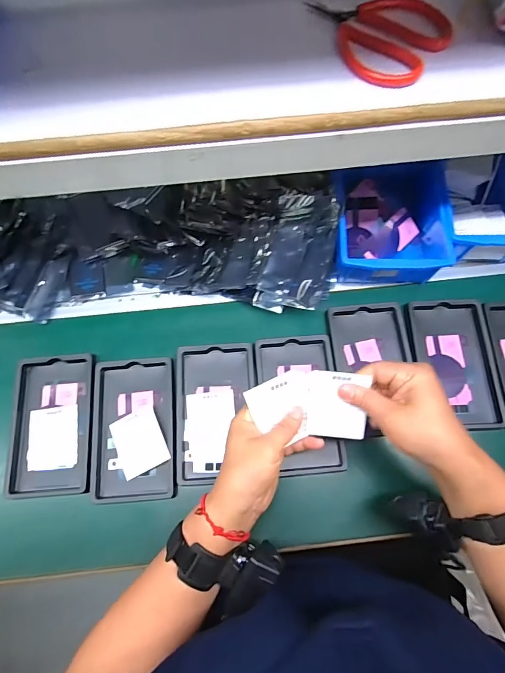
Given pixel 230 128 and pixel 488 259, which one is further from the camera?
pixel 488 259

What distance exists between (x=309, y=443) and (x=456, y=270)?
1.212 feet

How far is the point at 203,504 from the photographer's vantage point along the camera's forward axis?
330 millimetres

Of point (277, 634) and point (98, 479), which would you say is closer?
point (277, 634)

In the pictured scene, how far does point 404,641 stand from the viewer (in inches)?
9.64

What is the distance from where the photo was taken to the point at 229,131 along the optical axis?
292mm

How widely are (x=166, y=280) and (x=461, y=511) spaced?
408 mm

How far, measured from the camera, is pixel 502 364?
446mm

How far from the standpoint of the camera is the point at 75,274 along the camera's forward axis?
19.50 inches

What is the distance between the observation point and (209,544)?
0.321 metres

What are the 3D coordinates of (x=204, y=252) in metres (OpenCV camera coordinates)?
(-0.064, -0.110, 0.489)

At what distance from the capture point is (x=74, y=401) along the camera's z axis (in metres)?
0.446

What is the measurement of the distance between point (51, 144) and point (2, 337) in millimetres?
302

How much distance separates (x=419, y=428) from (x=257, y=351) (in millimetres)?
202

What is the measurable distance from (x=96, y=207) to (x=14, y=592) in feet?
3.665

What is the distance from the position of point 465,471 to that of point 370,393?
0.313 feet

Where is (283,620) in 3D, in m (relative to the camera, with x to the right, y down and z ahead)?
(0.023, 0.213, 0.273)

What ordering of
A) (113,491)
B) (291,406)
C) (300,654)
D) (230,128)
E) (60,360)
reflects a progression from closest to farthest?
(300,654), (230,128), (291,406), (113,491), (60,360)

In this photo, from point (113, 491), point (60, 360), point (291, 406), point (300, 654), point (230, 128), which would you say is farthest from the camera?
point (60, 360)

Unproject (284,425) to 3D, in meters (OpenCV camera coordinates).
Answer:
(0.030, 0.084, 0.344)

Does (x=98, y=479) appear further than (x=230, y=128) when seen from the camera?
Yes

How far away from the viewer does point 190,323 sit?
0.512 m

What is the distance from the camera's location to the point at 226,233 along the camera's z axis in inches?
18.98
